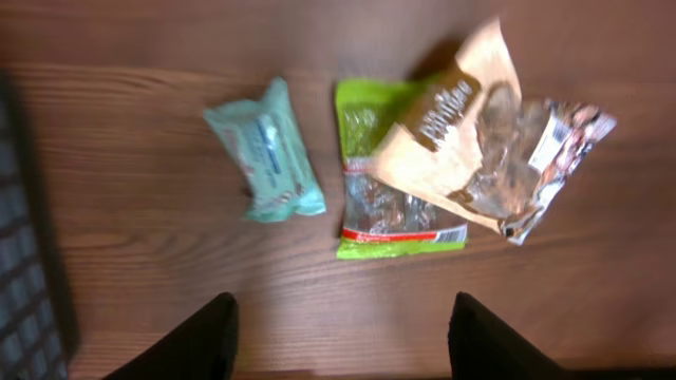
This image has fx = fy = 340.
From the viewpoint of this photo, the spot at pixel [64, 97] is 30.3 cm away.
The spot at pixel [121, 250] and the spot at pixel [407, 144] differ in depth, and the closer of them is the spot at pixel [407, 144].
The segment joining the spot at pixel [89, 88] and the spot at pixel [407, 144] has a length of 28.5 cm.
The distance from the camera to the spot at pixel [118, 88] is 30.5 cm.
Relative to the camera, the spot at pixel [89, 88] sits at a depth of 30.3 cm.
The straight-line distance between the spot at pixel [196, 251] and the spot at pixel [121, 250] is 7.6 cm.
Straight-line distance, the spot at pixel [64, 97] to the spot at pixel [578, 151]: 48.3 cm.
